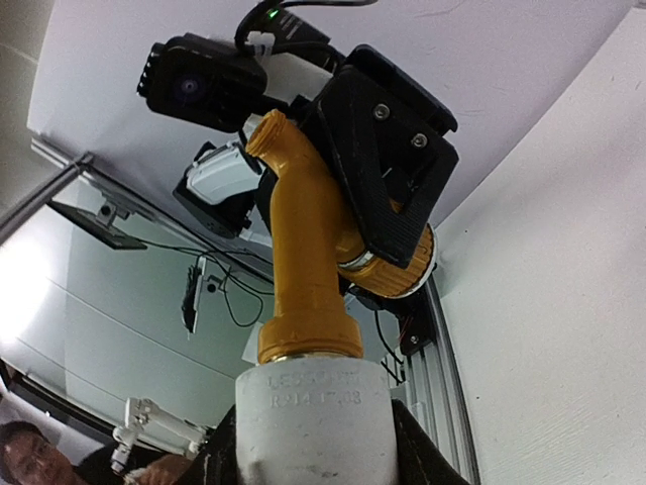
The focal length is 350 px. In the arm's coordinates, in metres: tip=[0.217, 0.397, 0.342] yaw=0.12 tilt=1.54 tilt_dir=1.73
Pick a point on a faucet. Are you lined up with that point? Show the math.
Faucet: at (308, 253)
Where the gripper would land if it went straight down: (609, 479)
Offset right in the picture ≈ 0.031 m (measured parallel to the ground, though from here the point appears left of the landing spot)
Offset up in the picture ≈ 0.028 m
Picture right, in the arm's axes = (cos(yaw), sin(yaw)) = (cos(0.12), sin(0.12)) = (0.993, 0.120)
Picture up, in the arm's axes = (-sin(yaw), cos(yaw)) = (-0.120, 0.993)
Move = offset right × picture right + offset up × picture up = 0.031 × (0.993, 0.120) + 0.028 × (-0.120, 0.993) = (0.027, 0.032) m
Goal = tip + move = (0.217, 0.397) + (0.027, 0.032) = (0.244, 0.429) m
Length of the move = √(0.027² + 0.032²) = 0.042 m
Lined up (within 0.02 m)? 0.042 ≥ 0.02, so no
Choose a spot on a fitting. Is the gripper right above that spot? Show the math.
Fitting: at (315, 418)
Where the gripper would land if it went straight down: (609, 479)
Offset right in the picture ≈ 0.020 m (measured parallel to the ground, though from here the point appears left of the landing spot)
Offset up in the picture ≈ -0.018 m (measured parallel to the ground, though from here the point appears above the landing spot)
Picture right, in the arm's axes = (cos(yaw), sin(yaw)) = (cos(0.12), sin(0.12)) = (0.993, 0.120)
Picture up, in the arm's axes = (-sin(yaw), cos(yaw)) = (-0.120, 0.993)
Move = offset right × picture right + offset up × picture up = 0.020 × (0.993, 0.120) + (-0.018) × (-0.120, 0.993) = (0.022, -0.015) m
Goal = tip + move = (0.217, 0.397) + (0.022, -0.015) = (0.239, 0.382) m
Length of the move = √(0.022² + (-0.015)²) = 0.027 m
Lined up (within 0.02 m)? 0.027 ≥ 0.02, so no
